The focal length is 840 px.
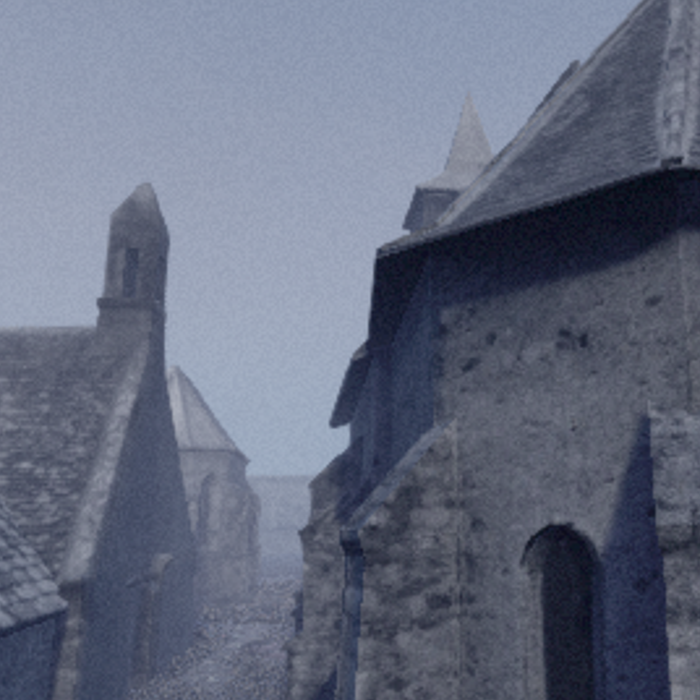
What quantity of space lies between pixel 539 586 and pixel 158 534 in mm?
17198

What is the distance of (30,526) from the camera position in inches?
694

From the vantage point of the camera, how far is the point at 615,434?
797cm

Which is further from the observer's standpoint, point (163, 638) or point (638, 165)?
point (163, 638)

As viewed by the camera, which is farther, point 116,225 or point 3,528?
point 116,225

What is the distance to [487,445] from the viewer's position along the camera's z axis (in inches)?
362

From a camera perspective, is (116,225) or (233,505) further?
(233,505)

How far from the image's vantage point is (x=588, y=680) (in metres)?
8.01

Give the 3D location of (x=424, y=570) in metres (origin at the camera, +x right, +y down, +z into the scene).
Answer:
(0.87, 2.31, 9.05)

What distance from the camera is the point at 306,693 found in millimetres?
15008

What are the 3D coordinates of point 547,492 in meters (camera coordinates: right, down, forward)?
(2.09, 1.45, 8.52)

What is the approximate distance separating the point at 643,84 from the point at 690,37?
1.11 metres

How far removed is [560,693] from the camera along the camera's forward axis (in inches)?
324

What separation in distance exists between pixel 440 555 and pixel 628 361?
9.70 feet

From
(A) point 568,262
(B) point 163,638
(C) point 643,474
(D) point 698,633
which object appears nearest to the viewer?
(D) point 698,633

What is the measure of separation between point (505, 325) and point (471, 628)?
3.27 metres

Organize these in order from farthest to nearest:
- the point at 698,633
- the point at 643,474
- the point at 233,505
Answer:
the point at 233,505, the point at 643,474, the point at 698,633

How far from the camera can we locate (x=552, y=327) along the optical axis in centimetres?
871

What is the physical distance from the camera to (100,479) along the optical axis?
1838 cm

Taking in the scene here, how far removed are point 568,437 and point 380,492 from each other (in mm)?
2234

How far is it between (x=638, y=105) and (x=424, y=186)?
2074 cm

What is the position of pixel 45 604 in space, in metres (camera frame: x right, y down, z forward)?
(-4.66, 4.01, 14.90)

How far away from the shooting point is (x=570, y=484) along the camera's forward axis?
8.30 meters
